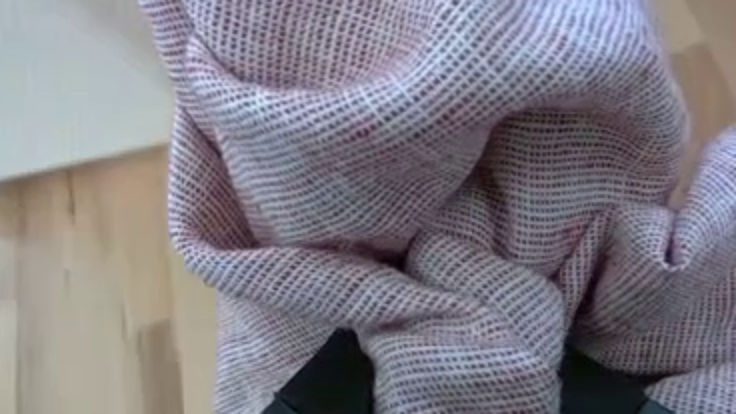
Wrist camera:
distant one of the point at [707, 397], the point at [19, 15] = The point at [19, 15].
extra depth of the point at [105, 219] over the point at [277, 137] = 14.3 inches.
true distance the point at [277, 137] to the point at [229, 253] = 0.9 inches.
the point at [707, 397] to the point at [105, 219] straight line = 16.3 inches.
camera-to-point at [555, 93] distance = 2.9 inches.
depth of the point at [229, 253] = 3.6 inches.
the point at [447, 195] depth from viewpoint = 3.4 inches.
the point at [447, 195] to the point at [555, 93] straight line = 0.8 inches.
